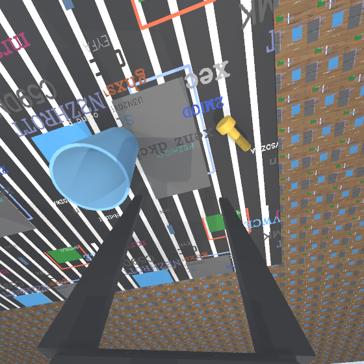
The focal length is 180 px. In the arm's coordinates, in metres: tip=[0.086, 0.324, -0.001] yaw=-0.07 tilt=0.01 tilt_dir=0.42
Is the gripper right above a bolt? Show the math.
Bolt: pixel (229, 129)
Spot straight below the gripper: (182, 159)
Gap right in the picture ≈ 0.055 m
Gap up in the picture ≈ 0.052 m
Picture right, in the arm's axes = (cos(yaw), sin(yaw)) = (cos(-0.07), sin(-0.07)) = (0.998, -0.070)
Picture up, in the arm's axes = (-sin(yaw), cos(yaw)) = (0.070, 0.998)
Move = gap right × picture right + gap up × picture up = 0.055 × (0.998, -0.070) + 0.052 × (0.070, 0.998) = (0.059, 0.048) m
Goal = tip + move = (0.086, 0.324) + (0.059, 0.048) = (0.145, 0.372) m
Length of the move = √(0.059² + 0.048²) = 0.076 m
Lined up (within 0.02 m)? 0.076 ≥ 0.02, so no
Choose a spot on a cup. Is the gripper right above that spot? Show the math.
Cup: pixel (96, 169)
Spot straight below the gripper: (182, 159)
Gap right in the picture ≈ -0.108 m
Gap up in the picture ≈ 0.001 m
Picture right, in the arm's axes = (cos(yaw), sin(yaw)) = (cos(-0.07), sin(-0.07)) = (0.998, -0.070)
Picture up, in the arm's axes = (-sin(yaw), cos(yaw)) = (0.070, 0.998)
Move = gap right × picture right + gap up × picture up = -0.108 × (0.998, -0.070) + 0.001 × (0.070, 0.998) = (-0.108, 0.009) m
Goal = tip + move = (0.086, 0.324) + (-0.108, 0.009) = (-0.022, 0.333) m
Length of the move = √((-0.108)² + 0.009²) = 0.108 m
Lined up (within 0.02 m)? 0.108 ≥ 0.02, so no
